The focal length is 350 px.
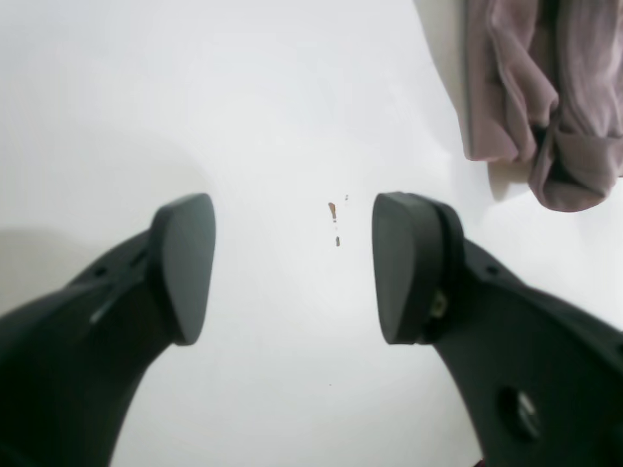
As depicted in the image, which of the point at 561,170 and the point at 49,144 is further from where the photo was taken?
the point at 561,170

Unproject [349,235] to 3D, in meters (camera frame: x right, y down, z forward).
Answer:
(0.020, 0.001, 0.184)

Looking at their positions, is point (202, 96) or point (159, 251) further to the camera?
point (202, 96)

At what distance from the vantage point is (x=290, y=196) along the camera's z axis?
169 mm

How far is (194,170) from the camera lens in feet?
0.488

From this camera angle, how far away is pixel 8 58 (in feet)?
0.395

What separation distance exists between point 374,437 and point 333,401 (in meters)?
0.035

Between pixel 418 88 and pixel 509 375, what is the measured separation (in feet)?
0.580

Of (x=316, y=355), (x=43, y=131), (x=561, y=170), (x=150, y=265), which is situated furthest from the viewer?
(x=561, y=170)

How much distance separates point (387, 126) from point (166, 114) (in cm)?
11.4

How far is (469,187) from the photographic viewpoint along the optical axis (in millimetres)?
225

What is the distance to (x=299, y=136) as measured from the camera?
0.561ft

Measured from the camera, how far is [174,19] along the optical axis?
0.477 ft

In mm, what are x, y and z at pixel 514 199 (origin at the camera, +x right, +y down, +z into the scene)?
(139, -23, 245)

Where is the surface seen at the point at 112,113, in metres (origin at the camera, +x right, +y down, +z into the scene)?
(-0.077, -0.046, 0.135)

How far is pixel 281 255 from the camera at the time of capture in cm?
16.7

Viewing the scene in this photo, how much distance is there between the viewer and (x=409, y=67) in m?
0.201

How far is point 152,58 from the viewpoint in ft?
0.464

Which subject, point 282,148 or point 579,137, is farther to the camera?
point 579,137

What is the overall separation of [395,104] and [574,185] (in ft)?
0.493

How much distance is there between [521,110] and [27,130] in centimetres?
25.2

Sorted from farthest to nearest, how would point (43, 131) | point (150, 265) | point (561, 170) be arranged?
1. point (561, 170)
2. point (43, 131)
3. point (150, 265)

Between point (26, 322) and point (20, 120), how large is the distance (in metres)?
0.103
